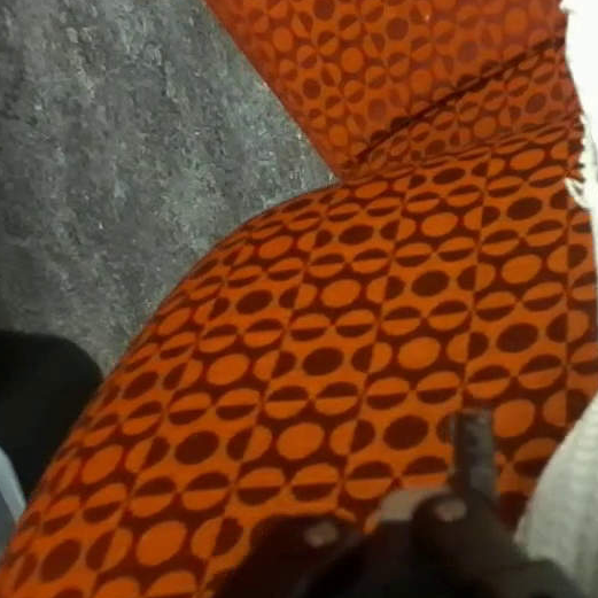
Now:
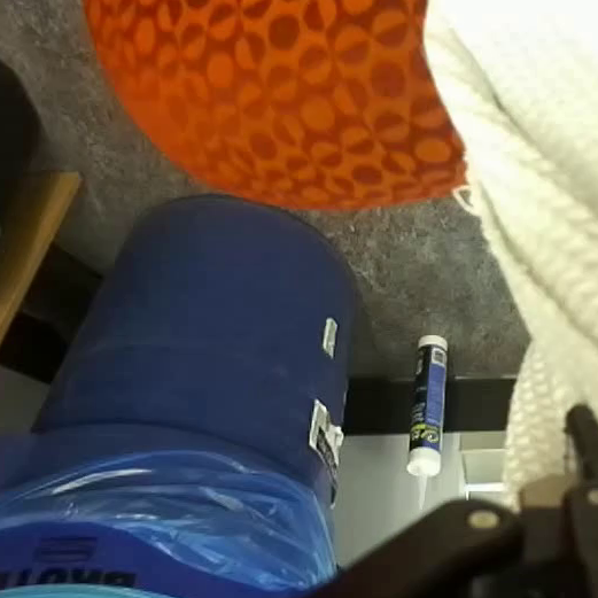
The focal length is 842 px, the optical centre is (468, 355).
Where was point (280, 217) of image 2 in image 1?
hidden
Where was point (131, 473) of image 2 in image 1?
out of view
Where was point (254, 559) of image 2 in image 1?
out of view
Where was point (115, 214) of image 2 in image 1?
hidden
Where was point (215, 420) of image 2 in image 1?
out of view
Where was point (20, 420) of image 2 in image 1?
out of view
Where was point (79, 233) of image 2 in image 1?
hidden
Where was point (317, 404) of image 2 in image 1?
out of view
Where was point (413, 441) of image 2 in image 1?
out of view
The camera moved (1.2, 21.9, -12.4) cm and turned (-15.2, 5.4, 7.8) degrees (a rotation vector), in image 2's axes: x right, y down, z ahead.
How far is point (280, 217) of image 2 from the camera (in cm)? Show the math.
Same point in image 1: hidden, so can't triangulate
Estimated depth ≈ 154.9 cm
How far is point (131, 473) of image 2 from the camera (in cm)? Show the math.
Same point in image 1: out of view, so can't triangulate
Estimated depth ≈ 110.2 cm
